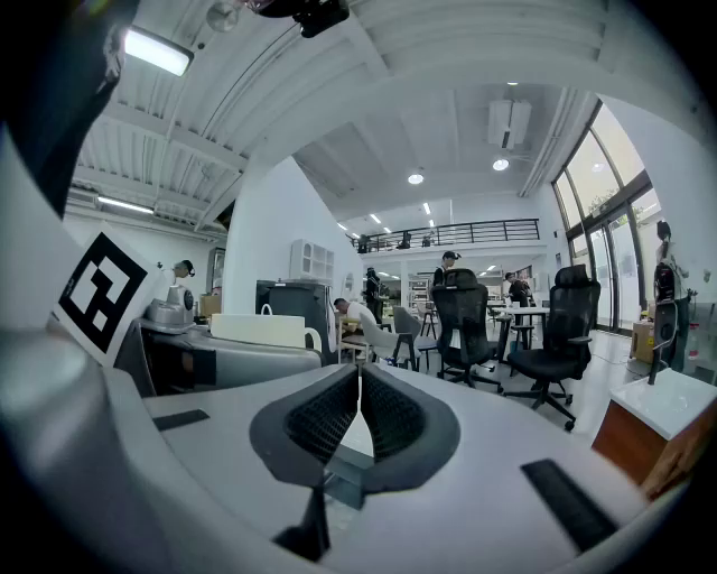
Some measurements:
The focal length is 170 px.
Depth of point (457, 168) from the viewer? No need to be exact. -> 485 cm
In terms of distance from the camera, does point (501, 283) exceed point (438, 297)? True or false? -> true
What's the range from the camera to point (224, 201)? No need to be exact. -> 221 cm
What's the camera's distance to point (238, 266)? No need to be exact. -> 145 cm
